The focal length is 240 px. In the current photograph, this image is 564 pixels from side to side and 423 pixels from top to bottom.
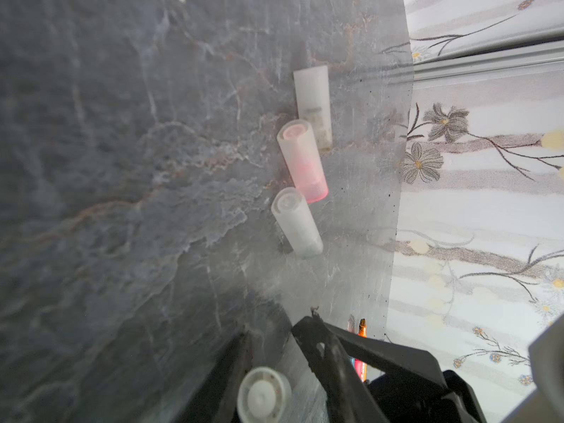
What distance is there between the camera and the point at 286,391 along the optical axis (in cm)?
8.5

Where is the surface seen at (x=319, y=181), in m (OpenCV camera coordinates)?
(0.018, -0.014, 0.112)

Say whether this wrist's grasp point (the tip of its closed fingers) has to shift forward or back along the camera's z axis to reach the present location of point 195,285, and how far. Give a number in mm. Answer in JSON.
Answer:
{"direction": "back", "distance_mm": 22}

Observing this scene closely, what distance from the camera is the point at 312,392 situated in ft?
0.586

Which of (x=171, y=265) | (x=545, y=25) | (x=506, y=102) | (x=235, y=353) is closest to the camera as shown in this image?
(x=171, y=265)

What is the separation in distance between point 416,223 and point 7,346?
717 mm

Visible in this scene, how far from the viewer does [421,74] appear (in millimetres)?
579

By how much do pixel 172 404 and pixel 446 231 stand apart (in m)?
0.691

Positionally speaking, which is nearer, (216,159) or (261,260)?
(216,159)

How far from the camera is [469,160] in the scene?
560 millimetres

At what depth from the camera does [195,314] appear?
74mm

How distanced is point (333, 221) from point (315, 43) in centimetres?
10.6

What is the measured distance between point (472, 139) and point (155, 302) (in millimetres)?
710

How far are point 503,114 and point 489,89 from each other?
2.42 inches

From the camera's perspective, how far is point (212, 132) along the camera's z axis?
0.237 ft

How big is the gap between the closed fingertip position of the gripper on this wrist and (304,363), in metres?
0.078

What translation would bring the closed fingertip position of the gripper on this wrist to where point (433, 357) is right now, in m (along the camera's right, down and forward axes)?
(0.086, 0.029, 0.041)

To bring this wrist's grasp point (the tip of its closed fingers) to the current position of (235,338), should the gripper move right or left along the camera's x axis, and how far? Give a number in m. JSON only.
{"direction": "left", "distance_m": 0.019}

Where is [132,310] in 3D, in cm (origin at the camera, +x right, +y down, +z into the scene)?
(-3.6, 2.2, 5.8)

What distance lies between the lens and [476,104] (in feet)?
1.783

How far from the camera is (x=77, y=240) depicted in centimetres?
4.7

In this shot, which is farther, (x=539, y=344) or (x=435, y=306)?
(x=435, y=306)

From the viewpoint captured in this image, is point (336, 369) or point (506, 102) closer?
point (336, 369)

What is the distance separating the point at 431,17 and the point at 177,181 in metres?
0.564

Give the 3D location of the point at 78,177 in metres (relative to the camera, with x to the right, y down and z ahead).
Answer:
(-0.040, -0.006, 0.046)

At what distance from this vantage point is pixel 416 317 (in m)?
0.654

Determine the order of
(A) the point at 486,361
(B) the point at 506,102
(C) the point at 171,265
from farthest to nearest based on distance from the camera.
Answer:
(A) the point at 486,361 > (B) the point at 506,102 > (C) the point at 171,265
